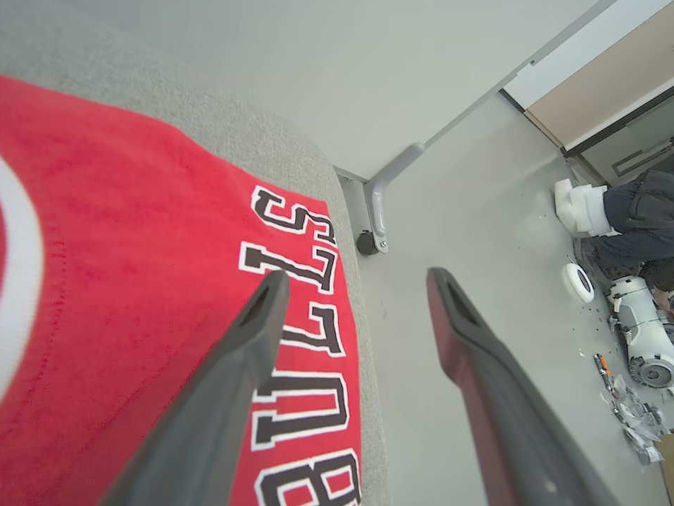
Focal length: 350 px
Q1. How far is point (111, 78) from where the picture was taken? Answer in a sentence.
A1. From the viewpoint of this photo, point (111, 78) is 20.7cm away.

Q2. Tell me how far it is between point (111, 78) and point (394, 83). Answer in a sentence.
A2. Measured point to point, point (111, 78) and point (394, 83) are 53.3cm apart.

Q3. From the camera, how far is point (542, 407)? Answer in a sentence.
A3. From the lens, point (542, 407) is about 6.4cm away.

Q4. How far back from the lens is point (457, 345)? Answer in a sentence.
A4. The photo places point (457, 345) at a depth of 8.3cm.

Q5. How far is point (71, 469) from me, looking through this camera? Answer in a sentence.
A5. The depth of point (71, 469) is 10.0cm.

